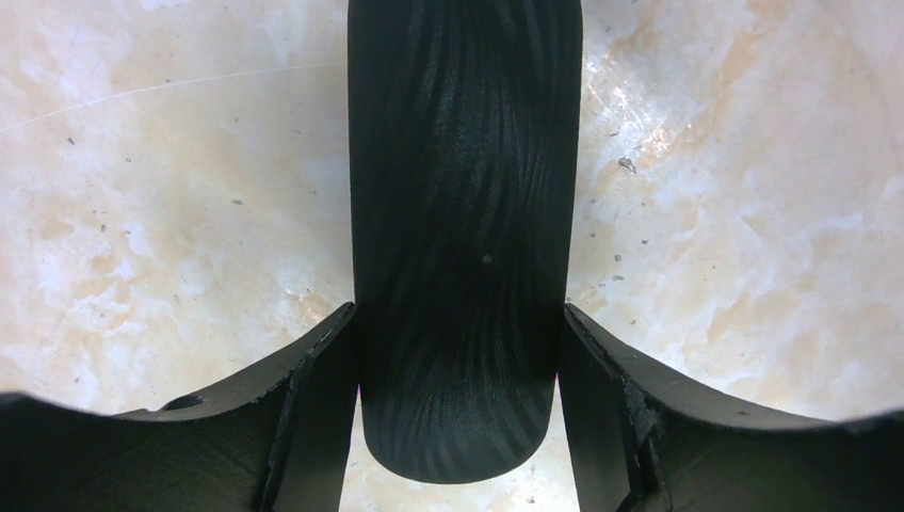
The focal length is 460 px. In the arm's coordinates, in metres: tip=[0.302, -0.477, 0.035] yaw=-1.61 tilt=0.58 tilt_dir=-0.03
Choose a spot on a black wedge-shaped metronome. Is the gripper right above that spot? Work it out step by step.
Black wedge-shaped metronome: pixel (466, 64)
Going straight down, the gripper lands at: (459, 315)
Gap right in the image ≈ 0.001 m
Gap up in the image ≈ 0.073 m
Image right, in the arm's axes = (cos(yaw), sin(yaw)) = (cos(-1.61), sin(-1.61)) = (-0.039, -0.999)
Image up, in the arm's axes = (-sin(yaw), cos(yaw)) = (0.999, -0.039)
Move = gap right × image right + gap up × image up = 0.001 × (-0.039, -0.999) + 0.073 × (0.999, -0.039) = (0.073, -0.004) m
Goal = tip + move = (0.302, -0.477) + (0.073, -0.004) = (0.375, -0.481) m
Distance to move = √(0.073² + (-0.004)²) = 0.073 m
Lined up (within 0.02 m)? 0.073 ≥ 0.02, so no
